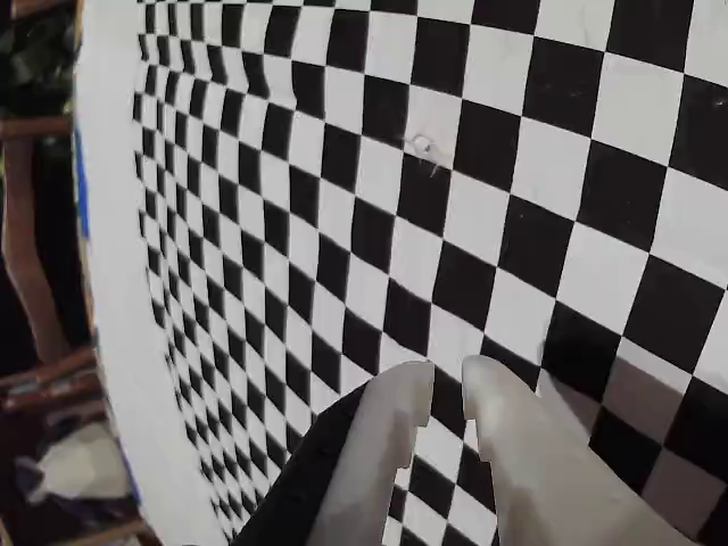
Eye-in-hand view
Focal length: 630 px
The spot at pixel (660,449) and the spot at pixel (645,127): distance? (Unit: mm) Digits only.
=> 75
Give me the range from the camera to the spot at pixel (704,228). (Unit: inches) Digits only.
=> 4.5
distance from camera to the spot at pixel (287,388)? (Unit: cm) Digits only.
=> 26.8
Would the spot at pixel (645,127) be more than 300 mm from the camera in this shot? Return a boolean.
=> false
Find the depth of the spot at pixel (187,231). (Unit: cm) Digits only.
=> 31.9
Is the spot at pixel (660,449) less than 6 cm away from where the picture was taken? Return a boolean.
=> false
